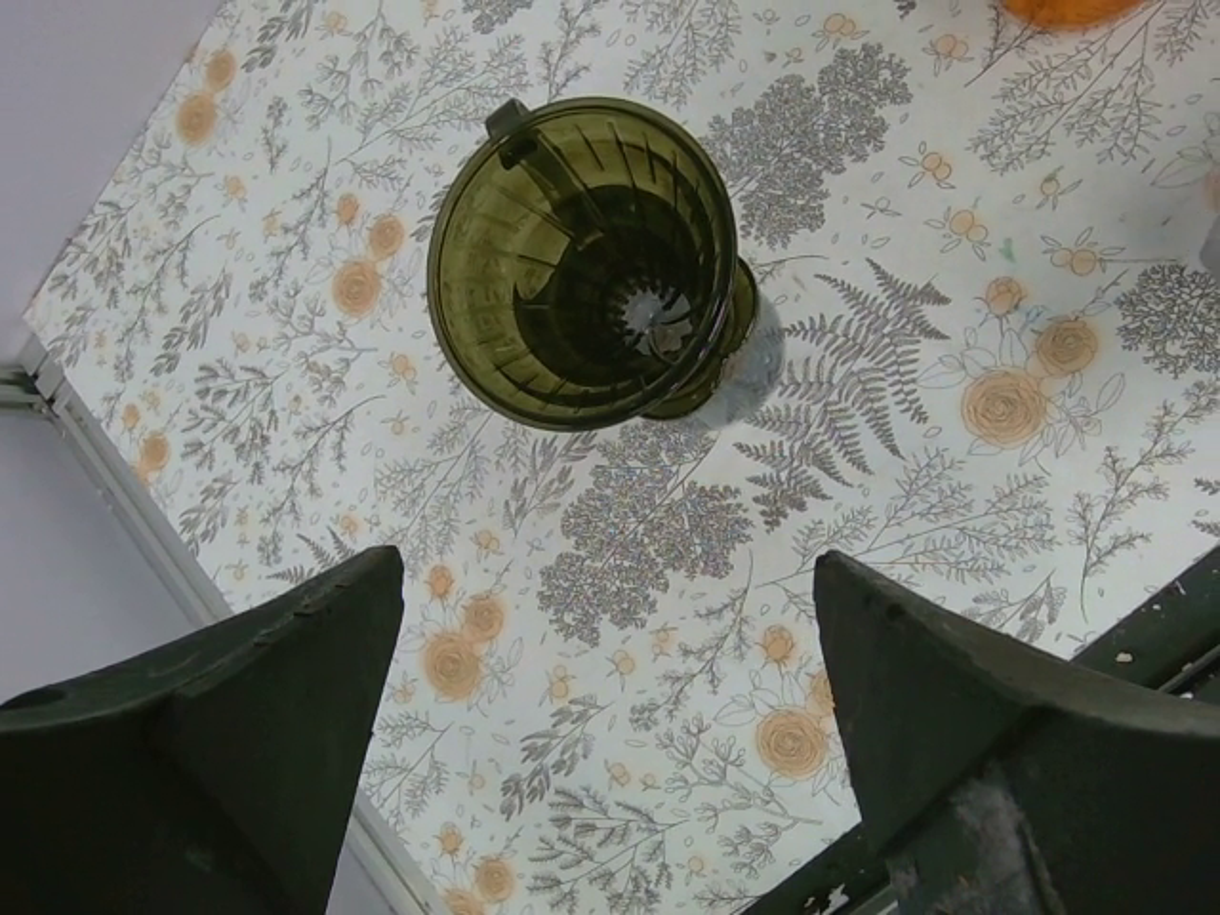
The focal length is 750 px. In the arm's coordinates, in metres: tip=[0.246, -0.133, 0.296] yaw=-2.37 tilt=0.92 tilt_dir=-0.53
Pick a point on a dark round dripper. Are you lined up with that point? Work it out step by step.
Dark round dripper: at (595, 296)
Where the gripper would land if lowered straight down: (771, 505)
Gap right in the picture ≈ -0.054 m
Gap up in the picture ≈ 0.089 m
Picture right, in the arm's axes = (cos(yaw), sin(yaw)) = (cos(-2.37), sin(-2.37)) = (-0.717, -0.697)
Picture up, in the arm's axes = (-sin(yaw), cos(yaw)) = (0.697, -0.717)
Move = gap right × picture right + gap up × picture up = -0.054 × (-0.717, -0.697) + 0.089 × (0.697, -0.717) = (0.101, -0.026) m
New position = tip + move = (0.246, -0.133) + (0.101, -0.026) = (0.347, -0.159) m
Distance to move = √(0.101² + (-0.026)²) = 0.104 m
Lined up (within 0.02 m)? 0.104 ≥ 0.02, so no
